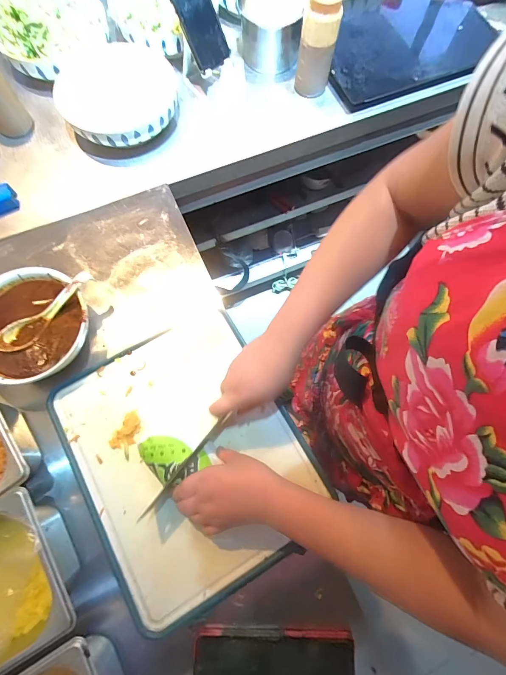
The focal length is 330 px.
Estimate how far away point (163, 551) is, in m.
0.47
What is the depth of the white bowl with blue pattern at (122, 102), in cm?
64.6
